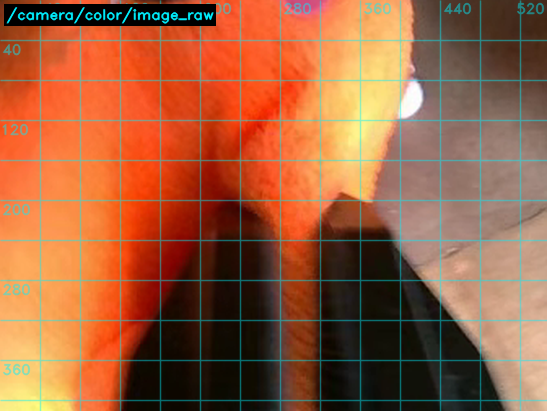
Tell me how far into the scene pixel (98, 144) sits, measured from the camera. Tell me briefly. The distance between the lens and pixel (98, 144) is 10.6 cm.
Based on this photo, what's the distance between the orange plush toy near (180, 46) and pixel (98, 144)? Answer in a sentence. In the real scene, the orange plush toy near (180, 46) and pixel (98, 144) are separated by 2.1 cm, point to point.
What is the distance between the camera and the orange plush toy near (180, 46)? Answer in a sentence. From the lens, the orange plush toy near (180, 46) is about 10.4 cm away.
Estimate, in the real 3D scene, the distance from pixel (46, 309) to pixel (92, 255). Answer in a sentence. Taking depth into account, pixel (46, 309) and pixel (92, 255) are 1.2 cm apart.
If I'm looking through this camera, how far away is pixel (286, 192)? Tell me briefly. Along the camera's viewing axis, pixel (286, 192) is 9.1 cm out.
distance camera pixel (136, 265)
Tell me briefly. Pixel (136, 265) has a depth from the camera of 10.3 cm.
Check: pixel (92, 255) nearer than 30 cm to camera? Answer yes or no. Yes.
